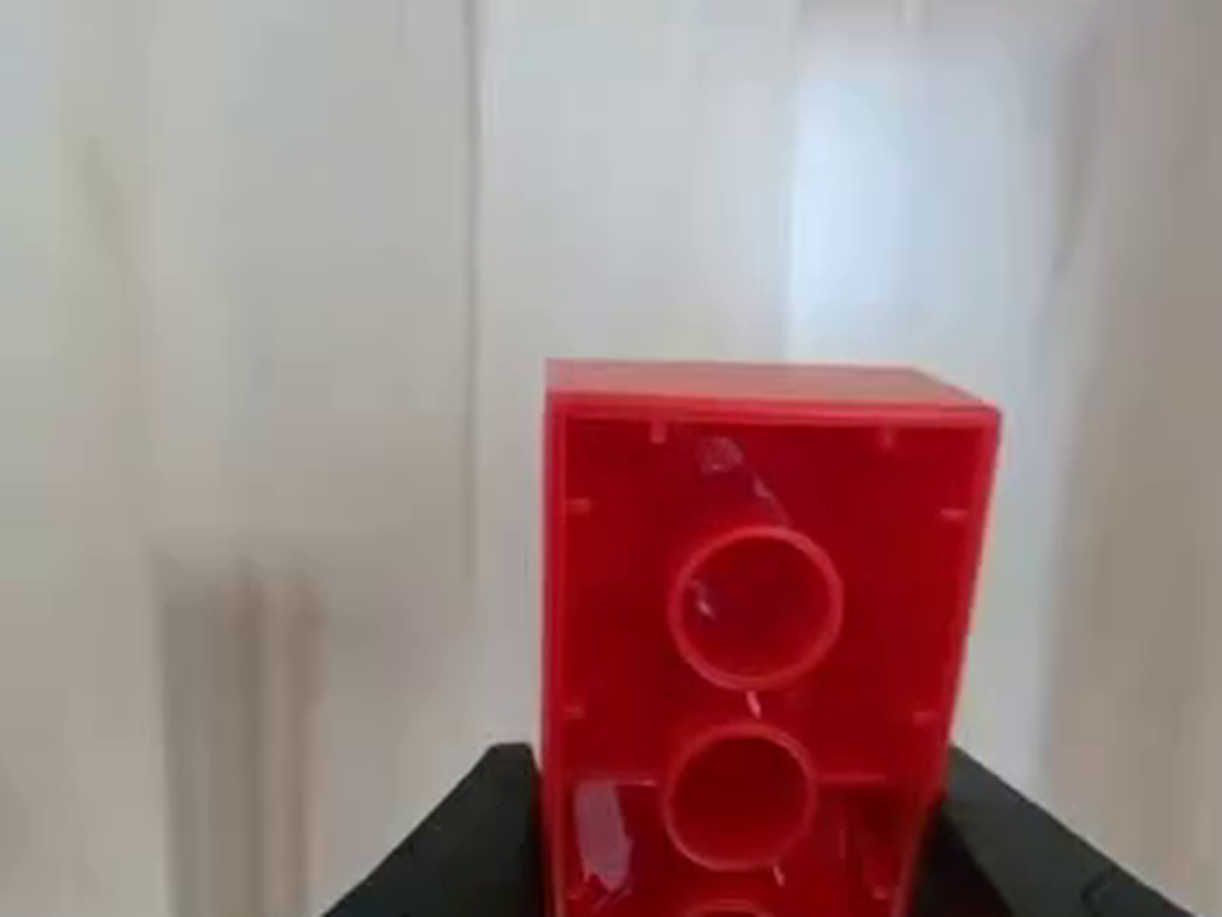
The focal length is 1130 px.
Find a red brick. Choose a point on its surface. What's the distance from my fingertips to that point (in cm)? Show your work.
Where the fingertips would meet: pixel (673, 786), depth ≈ 10.9 cm
Red brick: pixel (755, 720), depth ≈ 8.0 cm
Forward = object depth - fingertip depth = 8.0 - 10.9 = -2.9 cm
Right of the fingertips ≈ 0.3 cm
Down from the fingertips ≈ -0.9 cm
Distance = sqrt(forward^2 + right^2 + down^2) = sqrt((-2.9)^2 + 0.3^2 + (-0.9)^2) = 3.1 cm
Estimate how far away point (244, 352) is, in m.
0.15
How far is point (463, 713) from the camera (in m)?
0.16
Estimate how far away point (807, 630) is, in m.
0.08
